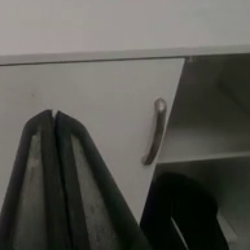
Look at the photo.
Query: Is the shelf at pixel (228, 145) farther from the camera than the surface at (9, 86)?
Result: yep
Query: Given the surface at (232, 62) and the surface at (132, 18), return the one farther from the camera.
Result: surface at (232, 62)
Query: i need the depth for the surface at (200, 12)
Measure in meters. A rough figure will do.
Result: 0.53
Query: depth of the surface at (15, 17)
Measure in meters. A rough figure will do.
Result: 0.45
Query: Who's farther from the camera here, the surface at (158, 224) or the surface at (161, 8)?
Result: surface at (158, 224)
